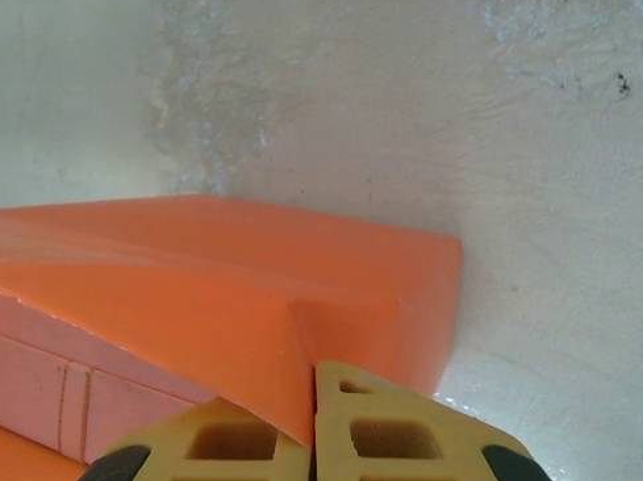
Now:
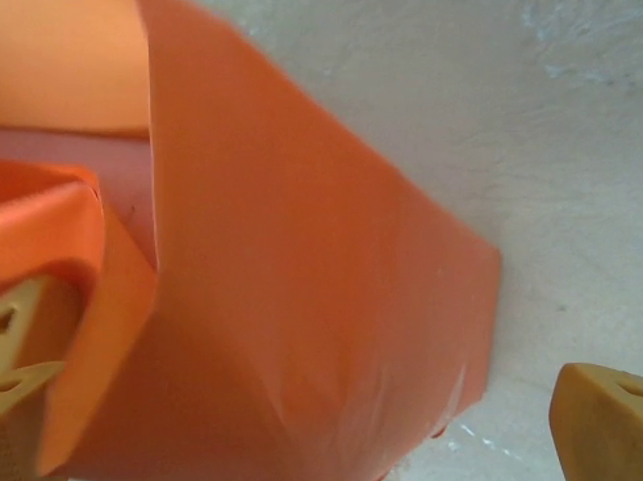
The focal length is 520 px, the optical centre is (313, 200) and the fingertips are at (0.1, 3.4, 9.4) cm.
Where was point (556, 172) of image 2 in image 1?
[512, 168]
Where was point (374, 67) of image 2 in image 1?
[340, 59]
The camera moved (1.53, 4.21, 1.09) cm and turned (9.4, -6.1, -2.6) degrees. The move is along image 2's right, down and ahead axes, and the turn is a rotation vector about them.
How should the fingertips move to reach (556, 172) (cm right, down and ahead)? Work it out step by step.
Match in image 1: (512, 168)
Lens distortion: small
Corrected for the turn = (512, 168) rotated by (-9.4, 6.1, 2.6) degrees = (579, 265)
Shift in y = 265 − 172 = 93 px
Pixels from centre = 265 − 200 = 65 px
Depth = (focal length × move down − pixels from centre × move ahead) ÷ shift = (520 × 4.21 − 65 × 1.09) ÷ 93 = (2189.2 − 70.85) ÷ 93 = 2118.35 ÷ 93 = 22.8 cm
Right of the camera = (x − centre x) × depth ÷ focal length = (556 − 313) × 22.8 ÷ 520 = 10.7 cm
Down from the camera = (y − centre y) × depth ÷ focal length = (172 − 200) × 22.8 ÷ 520 = -1.2 cm
Offset = (right, down, depth) − fingertips = (10.7, -1.2, 22.8) − (0.1, 3.4, 9.4) = (10.6, -4.6, 13.4) cm
Between the fingers? no
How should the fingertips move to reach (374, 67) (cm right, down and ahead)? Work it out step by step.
Match in image 1: (340, 59)
Lens distortion: small
Corrected for the turn = (340, 59) rotated by (-9.4, 6.1, 2.6) degrees = (399, 149)
Shift in y = 149 − 67 = 82 px
Pixels from centre = 149 − 200 = -51 px
Depth = (focal length × move down − pixels from centre × move ahead) ÷ shift = (520 × 4.21 − (-51) × 1.09) ÷ 82 = (2189.2 − (-55.59)) ÷ 82 = 2244.79 ÷ 82 = 27.4 cm
Right of the camera = (x − centre x) × depth ÷ focal length = (374 − 313) × 27.4 ÷ 520 = 3.2 cm
Down from the camera = (y − centre y) × depth ÷ focal length = (67 − 200) × 27.4 ÷ 520 = -7.0 cm
Offset = (right, down, depth) − fingertips = (3.2, -7.0, 27.4) − (0.1, 3.4, 9.4) = (3.1, -10.4, 18.0) cm
Between the fingers? no
